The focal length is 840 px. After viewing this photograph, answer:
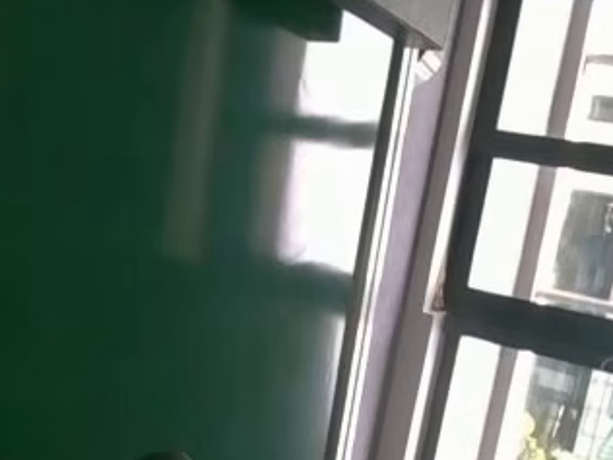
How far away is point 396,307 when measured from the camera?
233.7cm

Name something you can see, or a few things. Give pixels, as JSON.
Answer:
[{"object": "belt", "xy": [53, 160]}]

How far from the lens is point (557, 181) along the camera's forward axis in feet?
7.769

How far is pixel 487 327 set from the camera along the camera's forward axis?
2.405 metres

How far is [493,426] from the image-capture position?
2.402 meters

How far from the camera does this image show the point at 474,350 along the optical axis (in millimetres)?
2444
